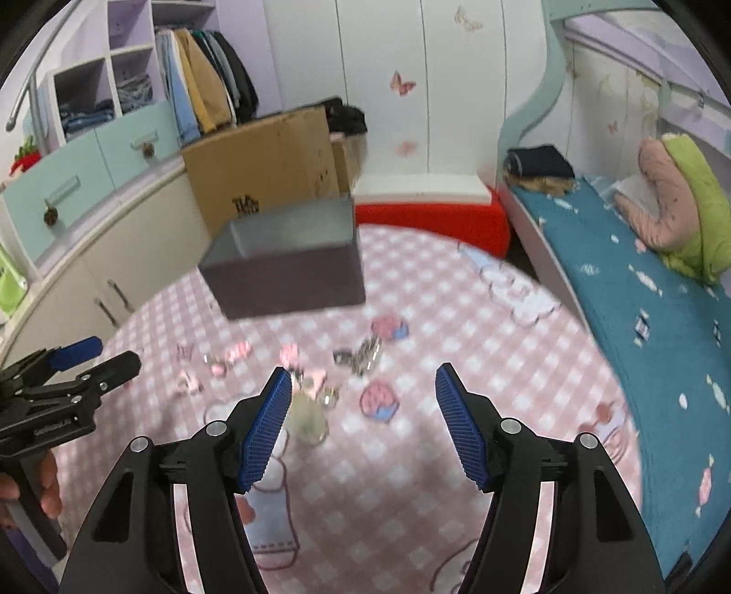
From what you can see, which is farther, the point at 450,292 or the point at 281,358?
the point at 450,292

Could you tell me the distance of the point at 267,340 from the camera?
0.791ft

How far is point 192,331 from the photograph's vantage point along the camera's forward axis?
0.262 m

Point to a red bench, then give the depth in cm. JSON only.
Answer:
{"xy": [430, 215], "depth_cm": 117.9}

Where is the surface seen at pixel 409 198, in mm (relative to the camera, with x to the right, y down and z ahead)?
(219, -473, 1192)

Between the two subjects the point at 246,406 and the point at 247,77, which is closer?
the point at 246,406

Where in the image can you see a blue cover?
[640, 283]

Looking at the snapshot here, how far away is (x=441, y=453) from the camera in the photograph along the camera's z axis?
154mm

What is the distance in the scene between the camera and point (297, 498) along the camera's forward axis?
0.468 ft

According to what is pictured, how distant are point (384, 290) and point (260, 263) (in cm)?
11.7

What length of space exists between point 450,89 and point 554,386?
4.716 ft

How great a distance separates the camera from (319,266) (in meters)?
0.224

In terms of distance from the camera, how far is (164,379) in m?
0.218

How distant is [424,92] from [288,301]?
137.4cm

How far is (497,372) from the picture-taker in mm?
189

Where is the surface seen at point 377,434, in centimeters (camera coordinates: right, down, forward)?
(1.1, 8.5, 17.1)

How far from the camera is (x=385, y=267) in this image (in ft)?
0.962

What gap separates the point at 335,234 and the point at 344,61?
4.290 ft

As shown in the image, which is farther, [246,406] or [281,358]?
[281,358]
